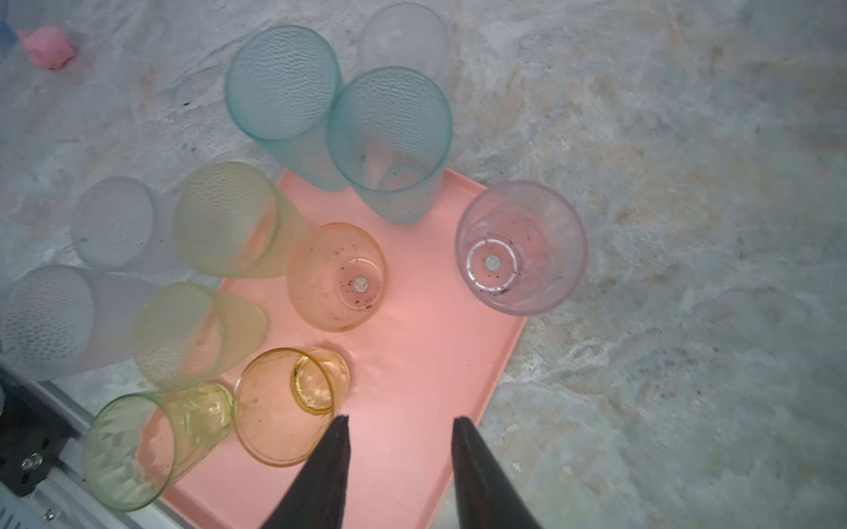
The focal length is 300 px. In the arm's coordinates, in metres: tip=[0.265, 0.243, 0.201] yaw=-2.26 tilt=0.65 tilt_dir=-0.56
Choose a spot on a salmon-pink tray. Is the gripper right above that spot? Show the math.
Salmon-pink tray: pixel (413, 343)
Going straight down, the gripper lands at: (416, 358)
Error right in the picture: about -0.003 m
Error up in the picture: about 0.013 m
Picture right, in the arm's axes = (cos(yaw), sin(yaw)) = (cos(-2.26), sin(-2.26)) = (-0.636, -0.772)
Picture up, in the arm's axes = (-sin(yaw), cos(yaw)) = (0.772, -0.636)
Move = error right * picture right + error up * picture up = -0.003 * (-0.636, -0.772) + 0.013 * (0.772, -0.636) = (0.012, -0.006) m
Goal = tip + move = (0.265, 0.243) + (0.012, -0.006) = (0.277, 0.237) m
Distance to move = sqrt(0.012^2 + (-0.006)^2) = 0.013 m
Lined up (within 0.02 m)? 0.013 < 0.02, so yes
